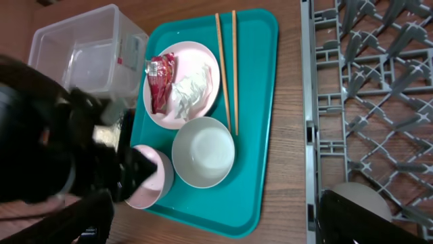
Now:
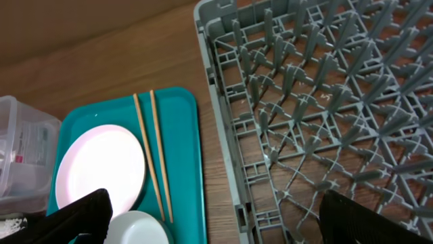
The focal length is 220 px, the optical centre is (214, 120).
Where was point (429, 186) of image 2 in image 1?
out of view
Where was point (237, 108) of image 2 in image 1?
[322, 37]
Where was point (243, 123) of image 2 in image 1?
[326, 52]
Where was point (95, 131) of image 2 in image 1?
[177, 46]
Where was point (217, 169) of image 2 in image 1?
[288, 96]
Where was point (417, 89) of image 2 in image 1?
out of view
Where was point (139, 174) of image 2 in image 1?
[213, 89]
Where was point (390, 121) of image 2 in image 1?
out of view
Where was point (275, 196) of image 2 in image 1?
[344, 129]
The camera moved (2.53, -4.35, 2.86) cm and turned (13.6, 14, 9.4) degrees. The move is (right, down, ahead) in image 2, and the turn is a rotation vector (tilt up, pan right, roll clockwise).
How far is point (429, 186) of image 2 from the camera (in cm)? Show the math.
Match in image 1: out of view, so can't triangulate
Depth by eye ~ 27.9 cm
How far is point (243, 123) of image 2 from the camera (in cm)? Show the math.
Match in image 1: (326, 52)
Lens distortion: small
Without the rotation = (326, 52) rotated by (-13.6, -14, -9.4) degrees = (254, 98)
Disparity in y = 98 - 123 = -25 px
Pixels from centre = 98 - 120 = -22 px
Depth = (focal length * move down - pixels from centre * move ahead) / disparity = (220 * (-4.35) - (-22) * 2.86) / (-25) = (-957 - (-62.92)) / (-25) = -894.08 / (-25) = 35.8 cm
